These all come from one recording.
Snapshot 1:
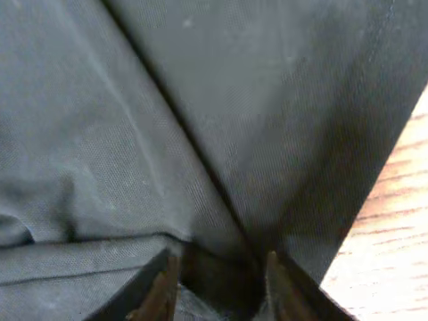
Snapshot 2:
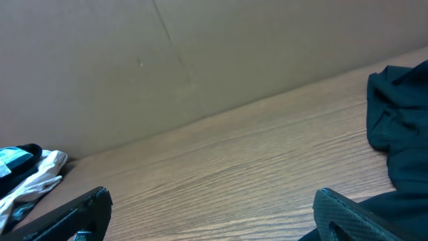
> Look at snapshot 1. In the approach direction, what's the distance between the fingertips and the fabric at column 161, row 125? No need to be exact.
Along where the gripper points, the separation between its tips and the fabric at column 161, row 125 is 34 millimetres.
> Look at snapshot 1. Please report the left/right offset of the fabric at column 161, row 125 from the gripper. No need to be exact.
Measured sideways from the fingers, the position of the fabric at column 161, row 125 is 23 millimetres left.
